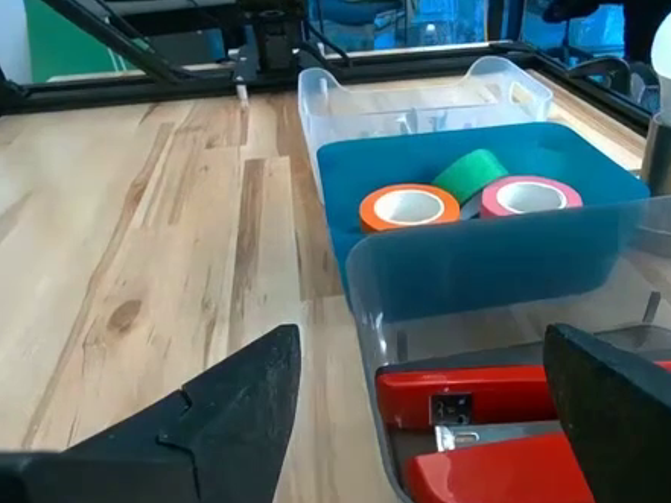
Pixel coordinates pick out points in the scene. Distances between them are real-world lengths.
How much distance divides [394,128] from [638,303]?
222 millimetres

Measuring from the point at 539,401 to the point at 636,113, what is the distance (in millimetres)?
450

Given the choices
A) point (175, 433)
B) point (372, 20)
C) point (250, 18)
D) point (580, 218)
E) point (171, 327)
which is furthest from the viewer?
point (372, 20)

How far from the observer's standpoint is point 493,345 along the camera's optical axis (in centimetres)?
26.4

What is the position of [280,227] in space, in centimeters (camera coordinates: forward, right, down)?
(39.3, -4.2, -1.9)

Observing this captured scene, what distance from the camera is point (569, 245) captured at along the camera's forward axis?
0.260m

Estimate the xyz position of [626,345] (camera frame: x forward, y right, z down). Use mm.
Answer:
(253, 160, 52)

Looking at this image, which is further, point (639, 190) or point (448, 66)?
point (448, 66)

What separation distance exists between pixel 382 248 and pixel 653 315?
0.577 feet

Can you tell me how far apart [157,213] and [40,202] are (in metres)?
0.117

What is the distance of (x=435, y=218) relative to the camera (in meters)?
0.287

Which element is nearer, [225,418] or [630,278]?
[225,418]

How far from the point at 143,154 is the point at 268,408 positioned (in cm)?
50.7

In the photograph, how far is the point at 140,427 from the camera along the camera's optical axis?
6.5 cm

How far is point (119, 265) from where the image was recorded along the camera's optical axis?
0.368 metres

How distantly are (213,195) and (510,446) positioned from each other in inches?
13.48

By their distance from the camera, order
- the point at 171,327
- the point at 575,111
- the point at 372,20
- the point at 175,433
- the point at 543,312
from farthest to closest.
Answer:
the point at 372,20, the point at 575,111, the point at 171,327, the point at 543,312, the point at 175,433

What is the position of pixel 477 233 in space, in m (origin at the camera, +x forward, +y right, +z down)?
(0.240, 0.071, -0.009)

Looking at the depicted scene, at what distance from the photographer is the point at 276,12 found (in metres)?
0.641

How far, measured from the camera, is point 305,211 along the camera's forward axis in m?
0.411

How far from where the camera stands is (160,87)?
27.16 inches

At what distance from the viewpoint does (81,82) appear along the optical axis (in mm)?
728

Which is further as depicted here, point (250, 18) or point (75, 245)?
point (250, 18)
